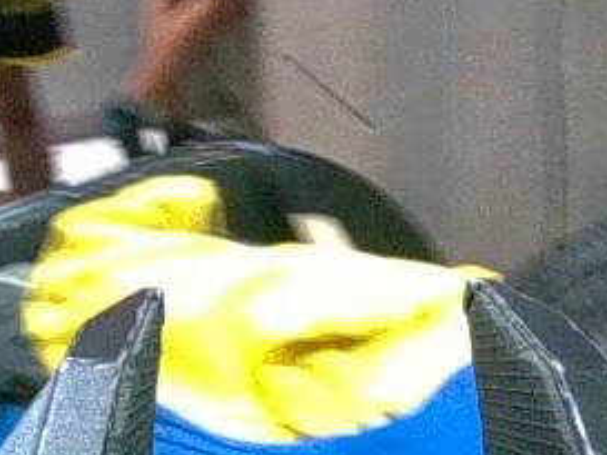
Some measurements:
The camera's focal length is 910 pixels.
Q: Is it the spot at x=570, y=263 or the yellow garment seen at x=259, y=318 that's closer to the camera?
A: the yellow garment seen at x=259, y=318
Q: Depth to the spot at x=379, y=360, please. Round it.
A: 27 centimeters
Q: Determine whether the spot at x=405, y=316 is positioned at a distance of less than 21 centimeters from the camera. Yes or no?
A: no
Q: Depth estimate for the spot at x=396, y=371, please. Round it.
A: 26 centimeters
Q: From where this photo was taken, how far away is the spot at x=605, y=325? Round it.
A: 58 centimeters
